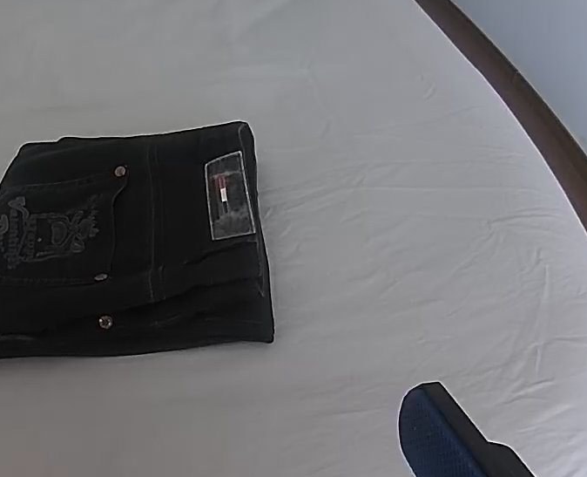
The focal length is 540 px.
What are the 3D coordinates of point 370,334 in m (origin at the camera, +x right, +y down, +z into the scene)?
(0.074, 0.089, 0.499)

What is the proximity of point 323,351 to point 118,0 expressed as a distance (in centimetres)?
85.7

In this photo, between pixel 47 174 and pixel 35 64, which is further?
pixel 35 64

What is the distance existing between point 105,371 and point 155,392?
0.168ft

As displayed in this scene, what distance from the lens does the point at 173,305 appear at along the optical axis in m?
0.448

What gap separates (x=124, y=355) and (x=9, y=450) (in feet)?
0.451

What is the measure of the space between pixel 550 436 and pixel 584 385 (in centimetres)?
7.3

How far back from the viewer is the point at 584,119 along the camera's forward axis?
182.2 cm

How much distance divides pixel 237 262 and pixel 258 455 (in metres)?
0.165

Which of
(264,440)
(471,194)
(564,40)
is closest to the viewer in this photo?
(264,440)

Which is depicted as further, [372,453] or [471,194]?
[471,194]

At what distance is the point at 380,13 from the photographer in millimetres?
964

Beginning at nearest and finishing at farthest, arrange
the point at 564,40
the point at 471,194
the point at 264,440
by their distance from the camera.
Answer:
1. the point at 264,440
2. the point at 471,194
3. the point at 564,40

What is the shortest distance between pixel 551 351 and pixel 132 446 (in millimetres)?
410

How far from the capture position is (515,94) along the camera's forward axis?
219.2 cm

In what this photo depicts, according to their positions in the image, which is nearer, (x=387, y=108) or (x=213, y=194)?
(x=213, y=194)

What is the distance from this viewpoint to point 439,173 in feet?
2.147

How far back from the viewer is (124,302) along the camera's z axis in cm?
44.0

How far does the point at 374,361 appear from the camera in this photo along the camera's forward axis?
481 mm

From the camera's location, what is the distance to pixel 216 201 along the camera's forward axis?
49.2 centimetres

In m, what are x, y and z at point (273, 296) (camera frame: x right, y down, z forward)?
(-0.019, 0.055, 0.518)

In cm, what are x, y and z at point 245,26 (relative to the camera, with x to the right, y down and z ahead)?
(-7.4, -37.0, 89.2)

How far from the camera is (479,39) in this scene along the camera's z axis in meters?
2.409
